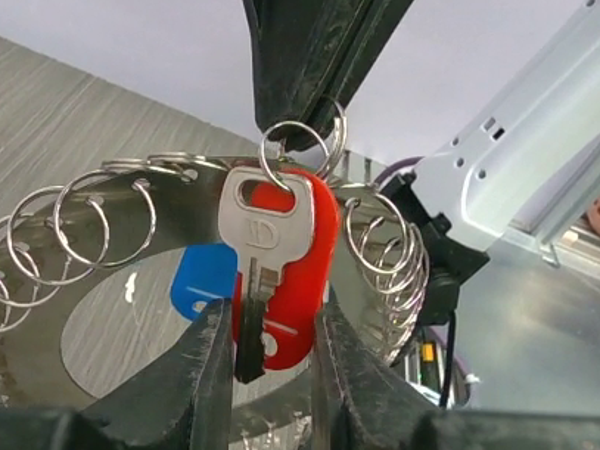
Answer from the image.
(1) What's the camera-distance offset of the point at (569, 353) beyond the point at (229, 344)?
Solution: ~495 mm
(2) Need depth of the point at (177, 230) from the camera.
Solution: ~155 mm
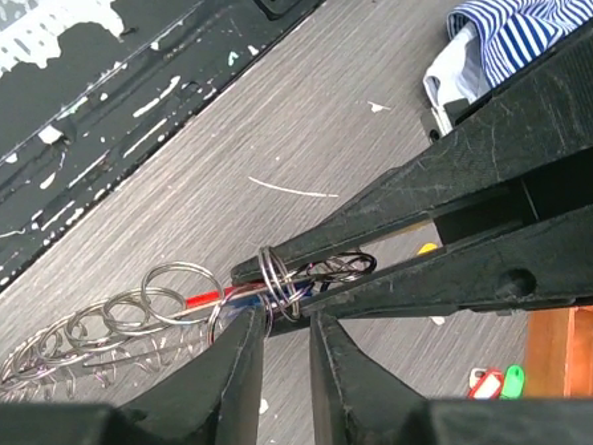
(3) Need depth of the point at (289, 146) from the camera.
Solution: ~443 mm
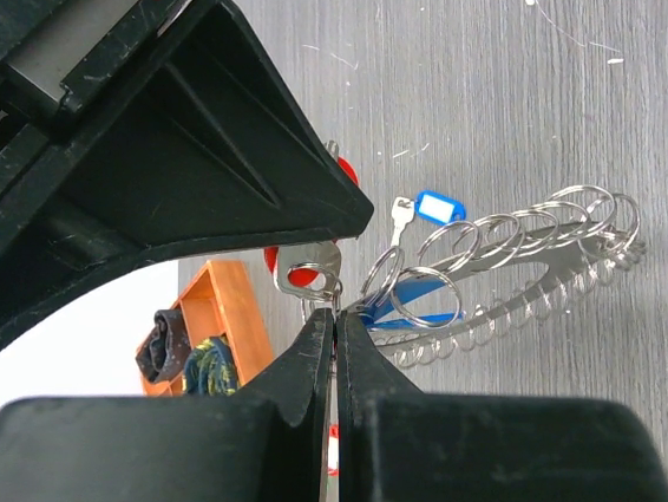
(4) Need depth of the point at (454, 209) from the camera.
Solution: ~362 mm
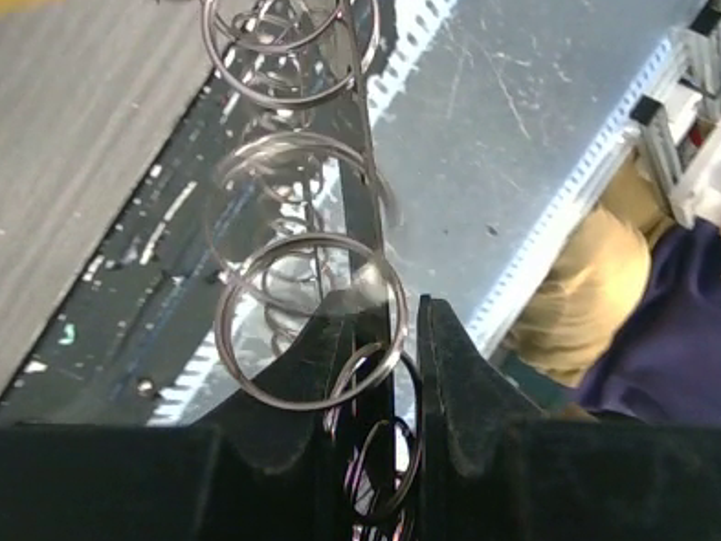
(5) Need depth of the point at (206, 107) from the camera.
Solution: ~343 mm
